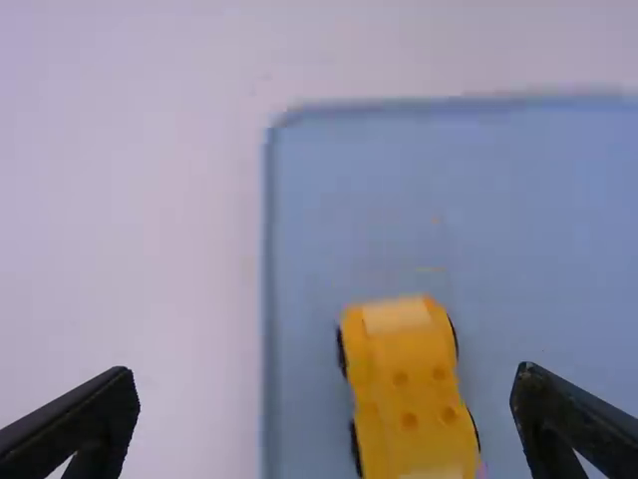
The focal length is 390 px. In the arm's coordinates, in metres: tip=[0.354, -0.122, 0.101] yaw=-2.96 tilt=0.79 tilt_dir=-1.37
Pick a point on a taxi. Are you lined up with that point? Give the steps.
Taxi: at (407, 390)
Spot straight below the gripper: (329, 383)
Error right in the picture ~ 0.033 m
Error up in the picture ~ -0.003 m
Picture right, in the arm's axes = (cos(yaw), sin(yaw)) = (cos(-2.96), sin(-2.96)) = (-0.984, -0.181)
Picture up, in the arm's axes = (-sin(yaw), cos(yaw)) = (0.181, -0.984)
Move = error right * picture right + error up * picture up = 0.033 * (-0.984, -0.181) + (-0.003) * (0.181, -0.984) = (-0.033, -0.003) m
New position = tip + move = (0.354, -0.122) + (-0.033, -0.003) = (0.321, -0.125) m
Distance to move = sqrt((-0.033)**2 + (-0.003)**2) = 0.033 m
Lined up (within 0.02 m)? 0.033 >= 0.02, so no
